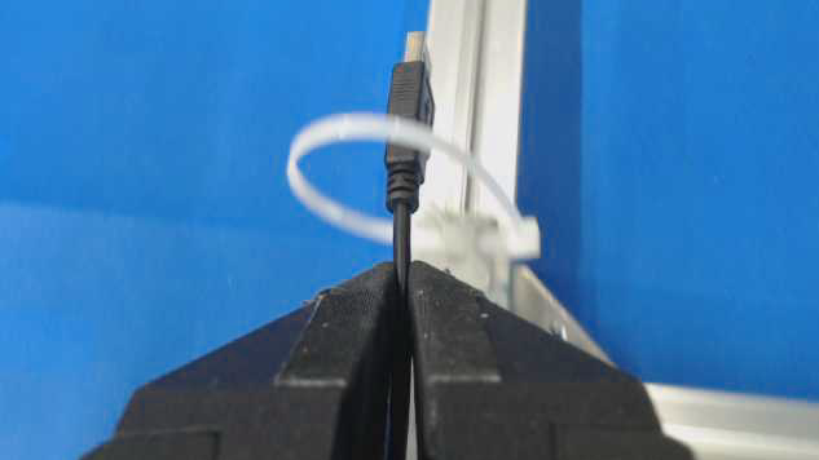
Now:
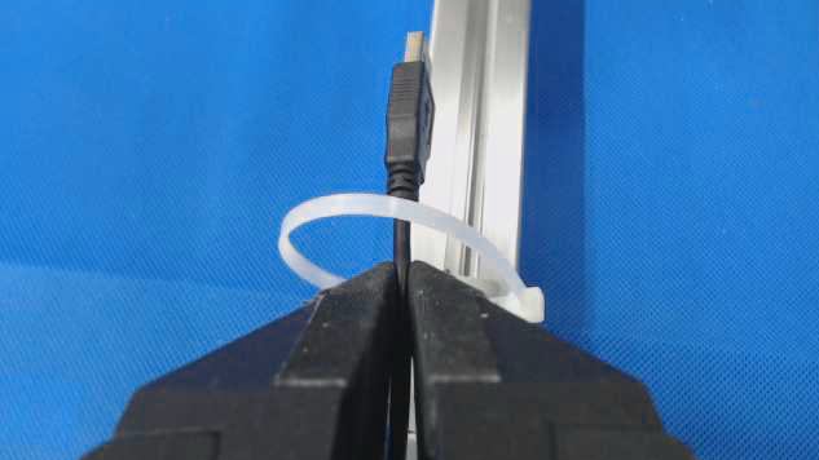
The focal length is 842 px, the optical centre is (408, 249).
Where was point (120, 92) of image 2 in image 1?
[134, 46]
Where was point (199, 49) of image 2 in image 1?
[211, 7]
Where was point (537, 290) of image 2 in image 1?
[533, 221]
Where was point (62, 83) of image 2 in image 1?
[78, 37]
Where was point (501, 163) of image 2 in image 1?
[501, 109]
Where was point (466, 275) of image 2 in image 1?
[467, 210]
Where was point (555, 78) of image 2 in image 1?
[555, 35]
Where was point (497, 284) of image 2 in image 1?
[496, 222]
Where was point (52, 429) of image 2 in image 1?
[69, 359]
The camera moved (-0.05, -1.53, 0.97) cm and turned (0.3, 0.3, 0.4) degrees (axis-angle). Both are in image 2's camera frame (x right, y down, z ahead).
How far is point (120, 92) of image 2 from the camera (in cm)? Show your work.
Match in image 1: (134, 46)
Lens distortion: small
Corrected for the turn = (134, 46) rotated by (-0.3, -0.3, -0.4) degrees = (128, 52)
Disparity in y = 52 - 92 = -40 px
Pixels from centre = 52 - 249 = -197 px
Depth = (focal length * move down - pixels from centre * move ahead) / disparity = (842 * (-1.53) - (-197) * 0.97) / (-40) = (-1288.26 - (-191.09)) / (-40) = -1097.17 / (-40) = 27.4 cm
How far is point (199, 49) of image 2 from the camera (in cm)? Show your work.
Match in image 1: (211, 7)
Lens distortion: small
Corrected for the turn = (211, 7) rotated by (-0.3, -0.3, -0.4) degrees = (205, 13)
Disparity in y = 13 - 49 = -36 px
Pixels from centre = 13 - 249 = -236 px
Depth = (focal length * move down - pixels from centre * move ahead) / disparity = (842 * (-1.53) - (-236) * 0.97) / (-36) = (-1288.26 - (-228.92)) / (-36) = -1059.34 / (-36) = 29.4 cm
